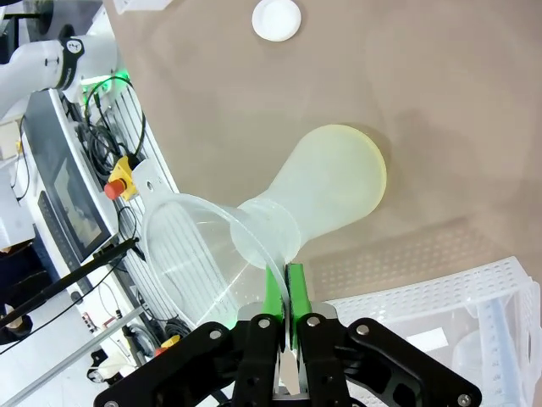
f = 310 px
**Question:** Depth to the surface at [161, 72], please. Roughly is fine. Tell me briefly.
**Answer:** Its depth is about 389 mm.

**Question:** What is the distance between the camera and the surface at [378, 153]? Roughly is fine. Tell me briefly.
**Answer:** Somewhere near 295 mm.

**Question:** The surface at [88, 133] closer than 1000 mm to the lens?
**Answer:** Yes.

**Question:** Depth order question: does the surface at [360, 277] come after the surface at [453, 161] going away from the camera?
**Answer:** Yes.

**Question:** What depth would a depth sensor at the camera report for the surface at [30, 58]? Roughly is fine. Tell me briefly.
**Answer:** I'd estimate 409 mm.

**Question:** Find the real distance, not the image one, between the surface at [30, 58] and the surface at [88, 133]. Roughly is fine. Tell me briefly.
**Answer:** It's about 304 mm.

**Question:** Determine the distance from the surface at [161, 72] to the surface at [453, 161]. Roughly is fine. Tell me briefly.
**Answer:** The distance is about 389 mm.

